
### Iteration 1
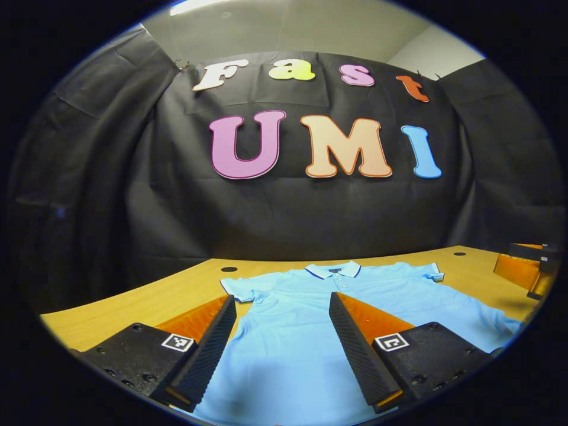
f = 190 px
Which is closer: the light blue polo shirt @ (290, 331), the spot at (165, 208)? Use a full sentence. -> Looking at the light blue polo shirt @ (290, 331) and the spot at (165, 208), the camera sits closer to the light blue polo shirt @ (290, 331).
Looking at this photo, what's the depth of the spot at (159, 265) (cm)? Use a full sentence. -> Relative to the camera, the spot at (159, 265) sits at a depth of 64cm.
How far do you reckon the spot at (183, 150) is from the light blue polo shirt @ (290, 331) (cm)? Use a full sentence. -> A string stretched from the spot at (183, 150) to the light blue polo shirt @ (290, 331) would measure 80cm.

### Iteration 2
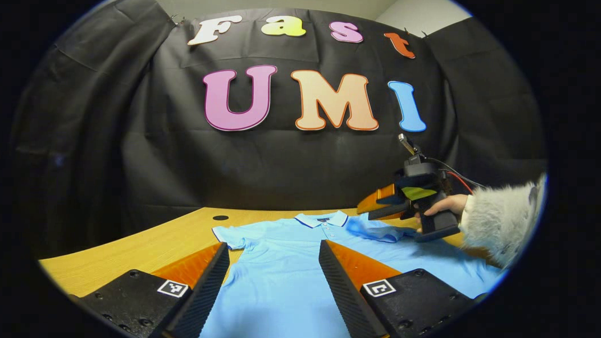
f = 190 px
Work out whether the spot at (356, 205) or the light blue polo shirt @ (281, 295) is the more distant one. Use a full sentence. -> When the spot at (356, 205) and the light blue polo shirt @ (281, 295) are compared by camera distance, the farther is the spot at (356, 205).
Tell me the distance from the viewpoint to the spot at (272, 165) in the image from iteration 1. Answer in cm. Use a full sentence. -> The image puts the spot at (272, 165) in the image from iteration 1 at a depth of 66cm.
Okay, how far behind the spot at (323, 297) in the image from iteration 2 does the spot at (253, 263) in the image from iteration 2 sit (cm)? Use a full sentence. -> The range offset of the spot at (253, 263) in the image from iteration 2 beyond the spot at (323, 297) in the image from iteration 2 is 8cm.

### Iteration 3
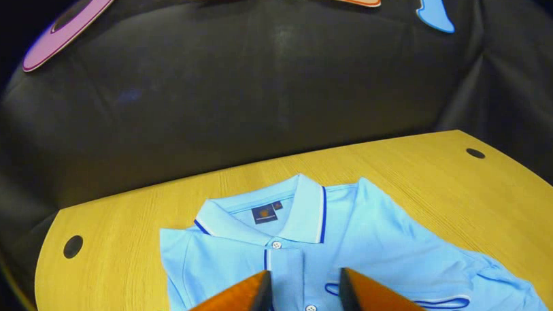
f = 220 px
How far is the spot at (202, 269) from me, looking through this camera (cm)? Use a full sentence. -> The z-distance from the camera to the spot at (202, 269) is 18cm.
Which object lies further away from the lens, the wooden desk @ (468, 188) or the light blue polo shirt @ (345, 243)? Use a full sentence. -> Of the two, the wooden desk @ (468, 188) and the light blue polo shirt @ (345, 243), the farther is the wooden desk.

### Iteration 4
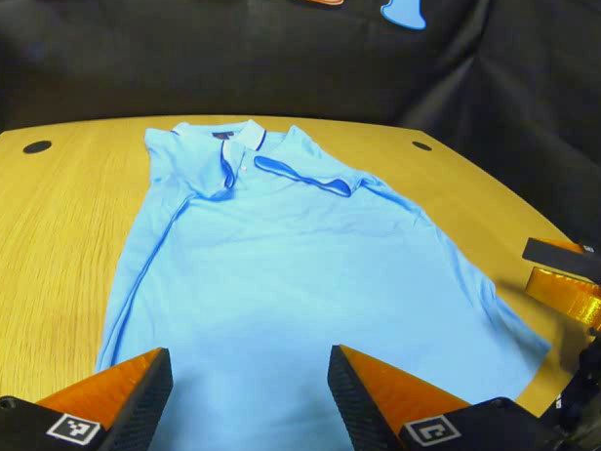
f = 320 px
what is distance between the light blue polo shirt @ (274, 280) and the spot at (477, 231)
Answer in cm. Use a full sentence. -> Between the light blue polo shirt @ (274, 280) and the spot at (477, 231), the distance is 32cm.
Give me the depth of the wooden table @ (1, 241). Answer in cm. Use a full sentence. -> Along the camera's viewing axis, the wooden table @ (1, 241) is 20cm out.
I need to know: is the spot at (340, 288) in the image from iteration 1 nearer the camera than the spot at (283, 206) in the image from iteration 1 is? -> yes
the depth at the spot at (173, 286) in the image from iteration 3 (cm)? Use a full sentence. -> The spot at (173, 286) in the image from iteration 3 has a depth from the camera of 16cm.
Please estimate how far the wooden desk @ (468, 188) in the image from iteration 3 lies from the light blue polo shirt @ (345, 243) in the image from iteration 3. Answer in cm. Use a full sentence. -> The 3D distance between the wooden desk @ (468, 188) in the image from iteration 3 and the light blue polo shirt @ (345, 243) in the image from iteration 3 comes to 24cm.
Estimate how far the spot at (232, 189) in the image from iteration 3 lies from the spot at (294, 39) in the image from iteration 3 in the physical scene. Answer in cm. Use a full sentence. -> From the spot at (294, 39) in the image from iteration 3 to the spot at (232, 189) in the image from iteration 3 it is 27cm.
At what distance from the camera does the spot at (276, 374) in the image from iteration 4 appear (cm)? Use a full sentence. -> The image puts the spot at (276, 374) in the image from iteration 4 at a depth of 18cm.
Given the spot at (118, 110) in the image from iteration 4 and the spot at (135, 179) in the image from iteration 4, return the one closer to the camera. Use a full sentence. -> Between the spot at (118, 110) in the image from iteration 4 and the spot at (135, 179) in the image from iteration 4, the one more in the foreground is the spot at (135, 179) in the image from iteration 4.
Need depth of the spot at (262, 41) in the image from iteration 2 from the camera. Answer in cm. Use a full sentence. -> Looking through the camera, the spot at (262, 41) in the image from iteration 2 is about 64cm away.
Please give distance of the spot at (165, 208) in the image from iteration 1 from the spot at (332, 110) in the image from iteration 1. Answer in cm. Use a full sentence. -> The distance separating the spot at (165, 208) in the image from iteration 1 and the spot at (332, 110) in the image from iteration 1 is roughly 82cm.
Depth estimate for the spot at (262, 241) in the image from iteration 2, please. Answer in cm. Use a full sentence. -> The distance from the camera to the spot at (262, 241) in the image from iteration 2 is 34cm.
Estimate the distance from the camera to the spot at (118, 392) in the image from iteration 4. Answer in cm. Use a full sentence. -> The distance between the lens and the spot at (118, 392) in the image from iteration 4 is 8cm.
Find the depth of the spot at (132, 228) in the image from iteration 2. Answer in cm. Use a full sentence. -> The camera sees the spot at (132, 228) in the image from iteration 2 at a depth of 53cm.
